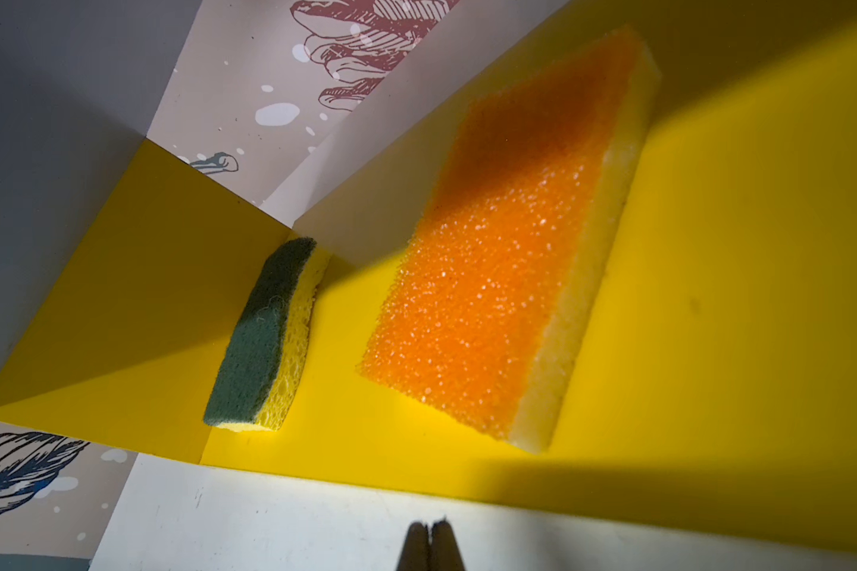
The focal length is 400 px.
<question>wondering how long the orange-topped rectangular foam sponge seen at (474, 343) is
[m]</question>
<answer>0.113m</answer>
<question>Is the orange-topped rectangular foam sponge seen at (474, 343) nearer the camera than the wavy sponge seen at (259, 373), or is it the reverse?</question>
<answer>the orange-topped rectangular foam sponge</answer>
